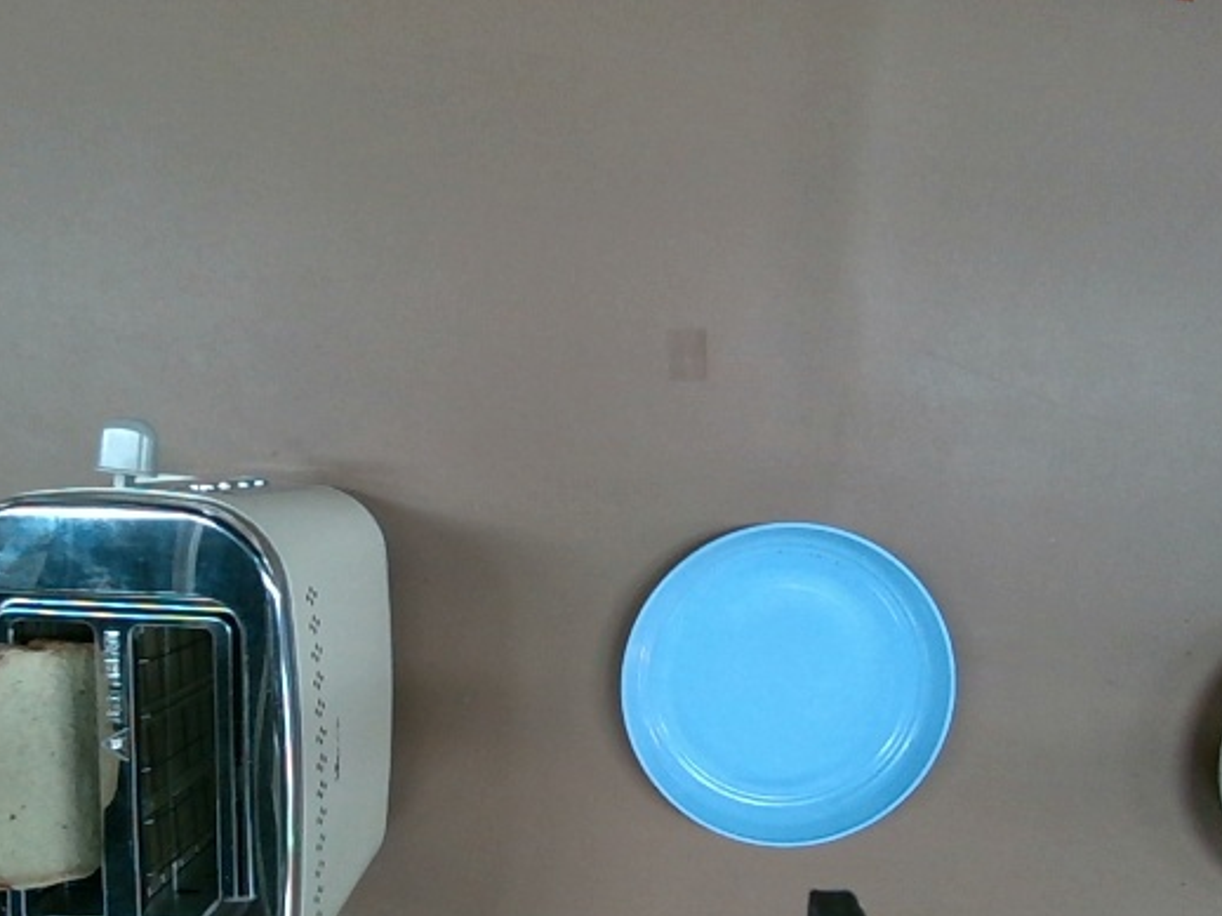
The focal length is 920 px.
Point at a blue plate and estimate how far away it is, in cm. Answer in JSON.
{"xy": [789, 655], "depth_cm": 55.9}
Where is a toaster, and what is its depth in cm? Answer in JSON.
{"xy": [229, 601], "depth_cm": 37.9}
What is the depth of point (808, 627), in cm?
55.6
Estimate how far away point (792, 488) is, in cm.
55.1
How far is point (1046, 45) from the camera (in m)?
0.52
